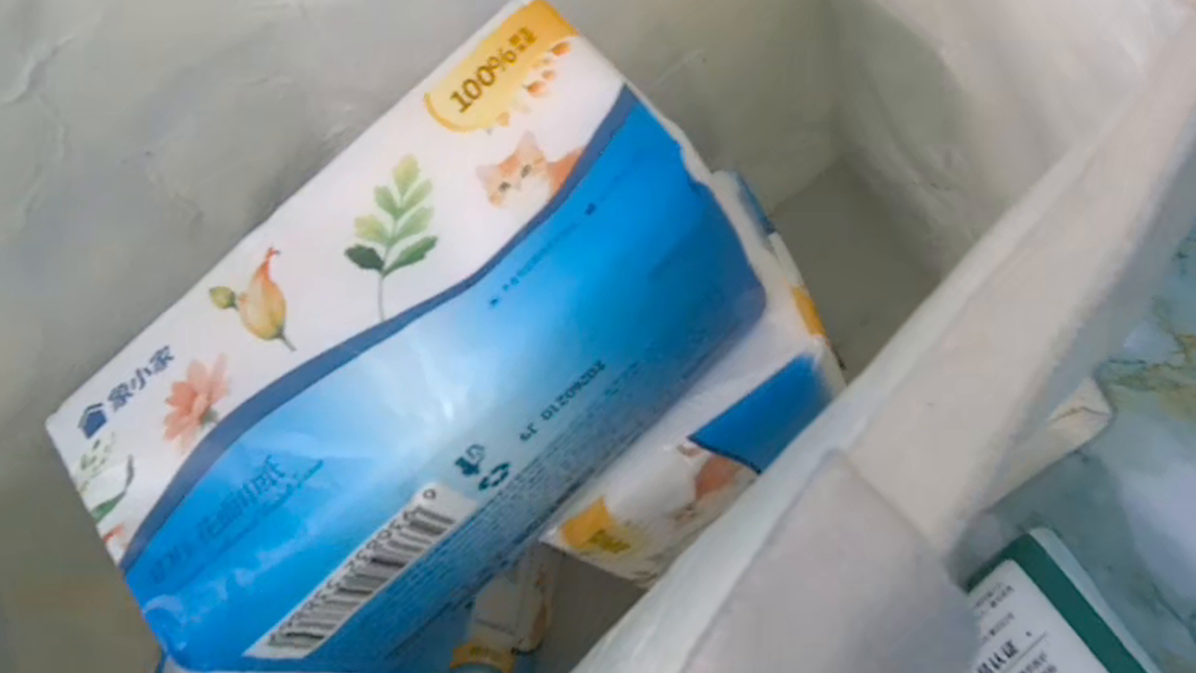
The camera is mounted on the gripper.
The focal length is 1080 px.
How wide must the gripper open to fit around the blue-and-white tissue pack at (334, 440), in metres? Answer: 0.086 metres
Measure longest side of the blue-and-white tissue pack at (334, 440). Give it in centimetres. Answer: 13.2 centimetres
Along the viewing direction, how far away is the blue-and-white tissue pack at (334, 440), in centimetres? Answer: 20.8 centimetres
